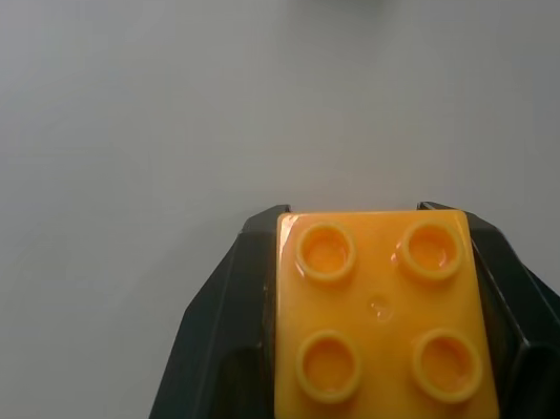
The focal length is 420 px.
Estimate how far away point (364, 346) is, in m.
0.06
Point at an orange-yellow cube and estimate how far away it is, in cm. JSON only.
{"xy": [380, 342], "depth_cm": 6.5}
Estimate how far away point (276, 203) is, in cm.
10.7
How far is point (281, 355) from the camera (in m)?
0.06
